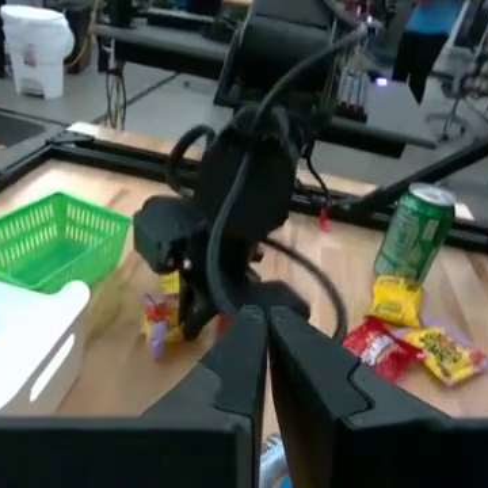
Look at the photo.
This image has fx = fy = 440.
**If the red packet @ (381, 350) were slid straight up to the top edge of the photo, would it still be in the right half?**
yes

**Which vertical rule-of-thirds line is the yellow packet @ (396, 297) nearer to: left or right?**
right

